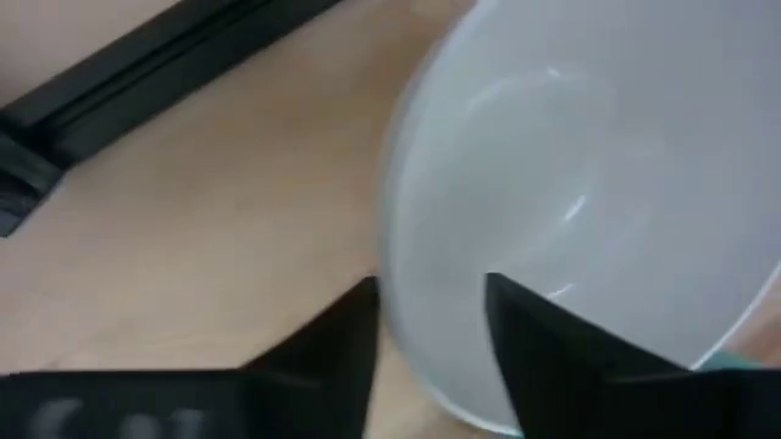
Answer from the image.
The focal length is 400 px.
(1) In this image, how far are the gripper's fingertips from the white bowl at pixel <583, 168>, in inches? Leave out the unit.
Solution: 3.6
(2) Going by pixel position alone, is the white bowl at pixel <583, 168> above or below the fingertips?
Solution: above
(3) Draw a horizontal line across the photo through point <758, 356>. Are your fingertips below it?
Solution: no
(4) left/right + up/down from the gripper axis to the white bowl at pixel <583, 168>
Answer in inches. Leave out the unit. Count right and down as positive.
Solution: [2.6, -0.9]
